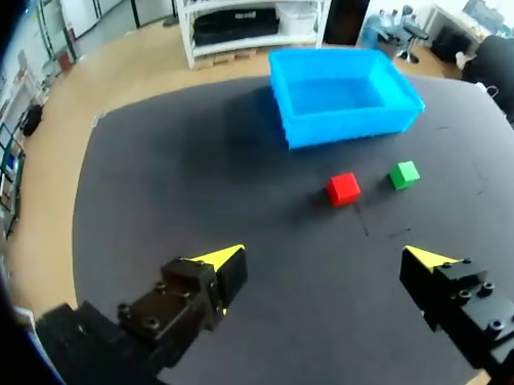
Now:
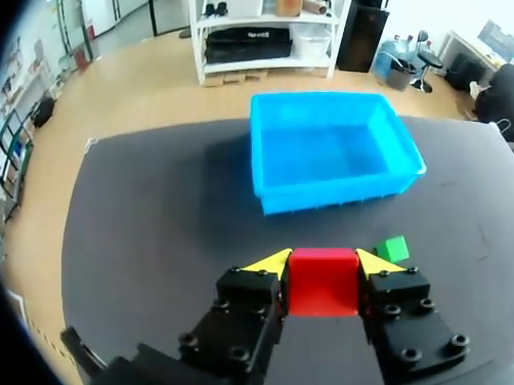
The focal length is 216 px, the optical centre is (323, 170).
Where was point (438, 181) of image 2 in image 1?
[434, 125]
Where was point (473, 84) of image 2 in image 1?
[459, 54]
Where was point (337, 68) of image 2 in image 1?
[324, 42]
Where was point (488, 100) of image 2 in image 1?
[475, 69]
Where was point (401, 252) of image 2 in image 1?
[412, 173]
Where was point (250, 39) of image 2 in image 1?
[237, 20]
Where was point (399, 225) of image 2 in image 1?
[407, 154]
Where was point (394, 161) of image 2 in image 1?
[396, 103]
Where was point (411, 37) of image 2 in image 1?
[395, 11]
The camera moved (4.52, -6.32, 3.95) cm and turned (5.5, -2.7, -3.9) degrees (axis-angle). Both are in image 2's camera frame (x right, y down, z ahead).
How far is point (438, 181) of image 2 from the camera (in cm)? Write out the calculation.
Match in image 1: (434, 125)
Lens distortion: too large to triangulate
Depth by eye ≈ 36.3 cm
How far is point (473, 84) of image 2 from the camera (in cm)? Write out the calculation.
Match in image 1: (459, 54)
Lens distortion: too large to triangulate
Depth by eye ≈ 169.0 cm
